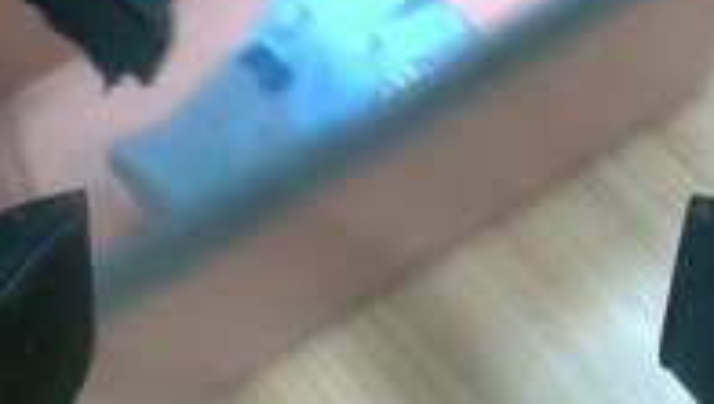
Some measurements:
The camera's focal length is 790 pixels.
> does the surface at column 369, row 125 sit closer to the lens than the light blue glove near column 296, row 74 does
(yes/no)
yes
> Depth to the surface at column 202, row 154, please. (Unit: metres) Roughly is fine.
0.28 m
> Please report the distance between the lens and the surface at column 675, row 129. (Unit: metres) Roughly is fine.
0.26 m
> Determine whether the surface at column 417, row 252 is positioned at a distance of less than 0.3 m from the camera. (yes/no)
yes
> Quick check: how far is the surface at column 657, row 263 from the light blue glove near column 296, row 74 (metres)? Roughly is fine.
0.14 m
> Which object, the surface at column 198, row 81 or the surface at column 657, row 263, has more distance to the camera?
the surface at column 198, row 81
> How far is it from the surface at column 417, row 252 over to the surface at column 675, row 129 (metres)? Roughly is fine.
0.10 m
